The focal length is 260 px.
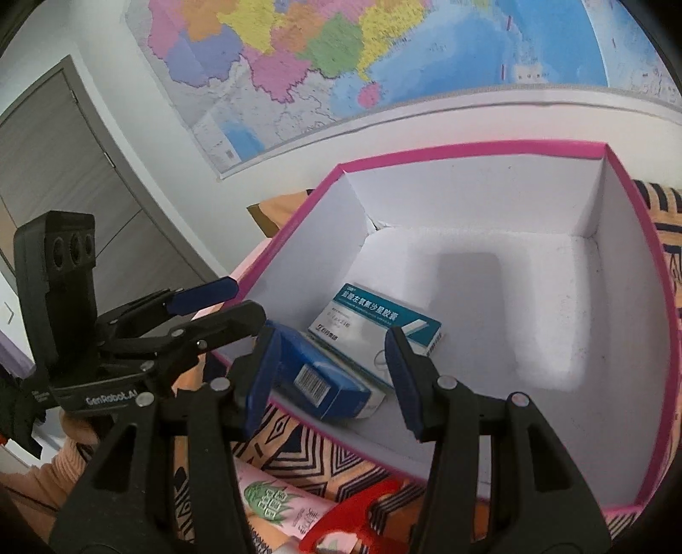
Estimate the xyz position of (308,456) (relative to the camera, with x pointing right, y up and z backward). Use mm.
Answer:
(-19, -158, -179)

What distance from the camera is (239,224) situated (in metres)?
0.780

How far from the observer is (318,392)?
15.9 cm

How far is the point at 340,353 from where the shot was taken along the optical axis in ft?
0.719

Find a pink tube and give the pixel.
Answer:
(277, 507)

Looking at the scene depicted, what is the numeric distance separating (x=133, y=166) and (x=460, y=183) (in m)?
1.403

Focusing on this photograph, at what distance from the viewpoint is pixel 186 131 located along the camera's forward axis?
1.787ft

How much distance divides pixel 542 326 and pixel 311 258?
0.227 meters

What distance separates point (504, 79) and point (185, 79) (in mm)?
572

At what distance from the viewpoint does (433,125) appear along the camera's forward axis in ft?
0.801

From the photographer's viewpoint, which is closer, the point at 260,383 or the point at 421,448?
the point at 260,383

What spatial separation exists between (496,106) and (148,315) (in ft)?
1.161

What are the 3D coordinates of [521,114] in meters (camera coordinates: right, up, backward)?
(0.184, 0.148, -0.171)

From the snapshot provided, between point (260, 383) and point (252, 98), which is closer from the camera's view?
point (260, 383)

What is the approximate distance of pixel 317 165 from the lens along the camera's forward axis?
1.320ft

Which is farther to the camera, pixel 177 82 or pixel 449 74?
pixel 177 82

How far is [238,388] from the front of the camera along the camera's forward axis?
72 mm

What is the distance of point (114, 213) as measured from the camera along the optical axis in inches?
36.77
